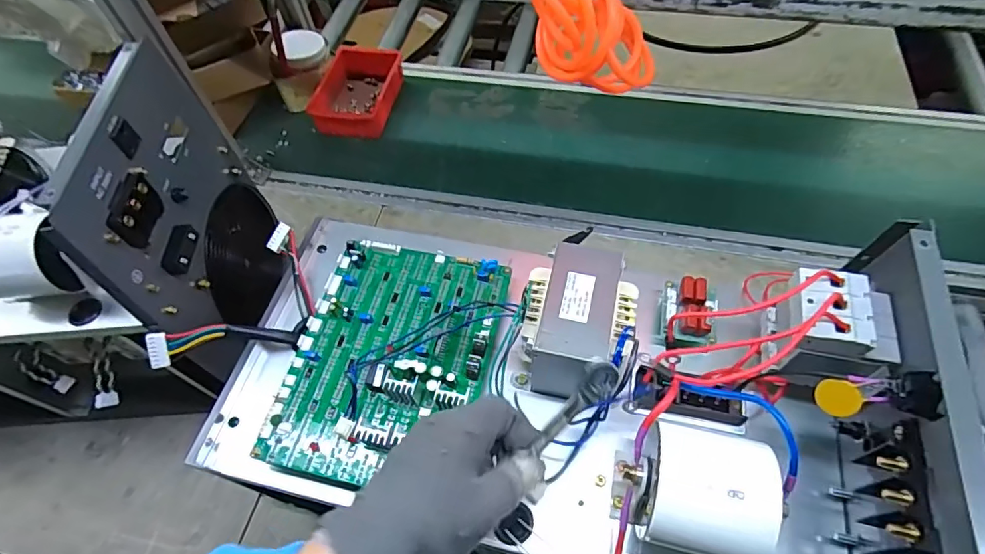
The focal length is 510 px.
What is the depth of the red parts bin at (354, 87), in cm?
100.2
